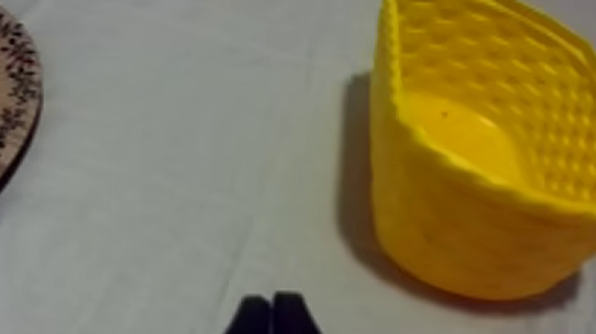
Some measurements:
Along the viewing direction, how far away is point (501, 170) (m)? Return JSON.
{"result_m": 0.423}
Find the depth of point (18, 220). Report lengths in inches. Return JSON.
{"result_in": 11.6}
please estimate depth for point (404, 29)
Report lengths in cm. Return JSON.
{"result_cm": 41.9}
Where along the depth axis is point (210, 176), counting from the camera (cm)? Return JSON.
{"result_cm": 35.4}
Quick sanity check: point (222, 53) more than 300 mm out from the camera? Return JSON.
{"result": true}
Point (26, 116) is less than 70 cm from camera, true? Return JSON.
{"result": true}
